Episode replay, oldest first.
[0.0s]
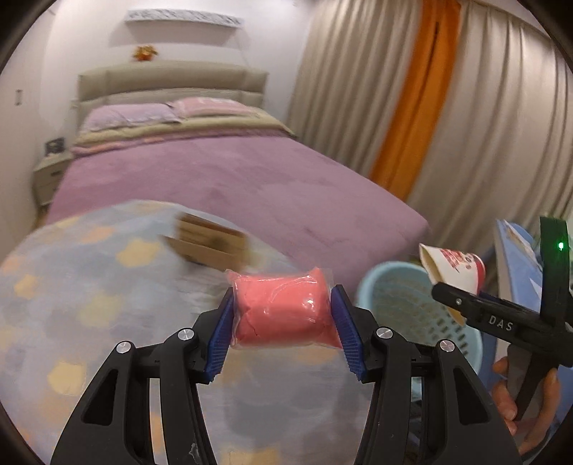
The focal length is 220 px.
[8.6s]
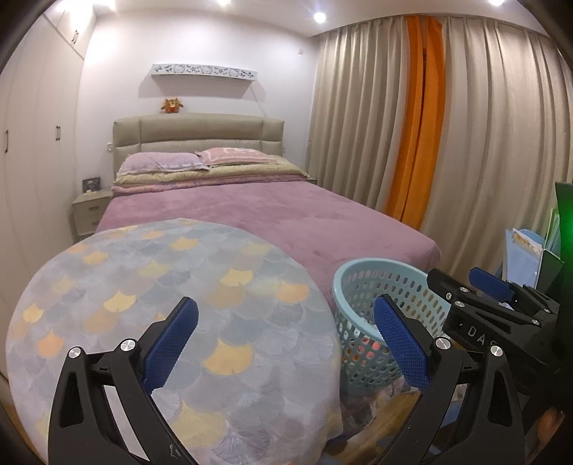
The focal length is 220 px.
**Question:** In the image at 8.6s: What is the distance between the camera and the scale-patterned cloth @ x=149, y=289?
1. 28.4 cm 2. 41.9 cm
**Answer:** 1

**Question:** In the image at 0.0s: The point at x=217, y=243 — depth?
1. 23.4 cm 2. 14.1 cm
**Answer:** 1

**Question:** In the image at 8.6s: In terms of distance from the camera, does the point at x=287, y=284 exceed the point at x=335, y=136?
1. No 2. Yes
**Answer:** 1

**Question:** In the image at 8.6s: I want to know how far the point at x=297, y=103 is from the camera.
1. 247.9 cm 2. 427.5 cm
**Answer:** 1

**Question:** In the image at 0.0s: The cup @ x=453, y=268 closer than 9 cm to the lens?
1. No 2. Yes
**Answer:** 1

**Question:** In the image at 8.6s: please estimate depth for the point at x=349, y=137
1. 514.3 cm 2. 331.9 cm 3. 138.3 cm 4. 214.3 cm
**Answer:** 4

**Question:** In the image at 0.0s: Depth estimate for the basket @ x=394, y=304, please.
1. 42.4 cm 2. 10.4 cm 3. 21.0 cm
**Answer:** 1

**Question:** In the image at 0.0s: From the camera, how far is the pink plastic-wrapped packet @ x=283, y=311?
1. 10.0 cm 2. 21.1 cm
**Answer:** 1

